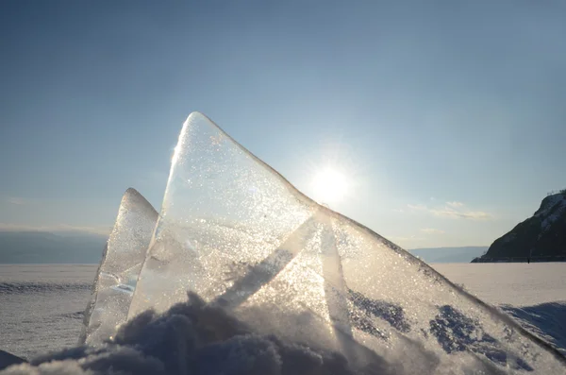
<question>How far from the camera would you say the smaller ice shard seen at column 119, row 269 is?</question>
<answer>120.8cm</answer>
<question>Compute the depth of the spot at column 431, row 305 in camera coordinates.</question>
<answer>85.3cm</answer>
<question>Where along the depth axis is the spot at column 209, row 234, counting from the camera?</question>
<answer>93.1cm</answer>
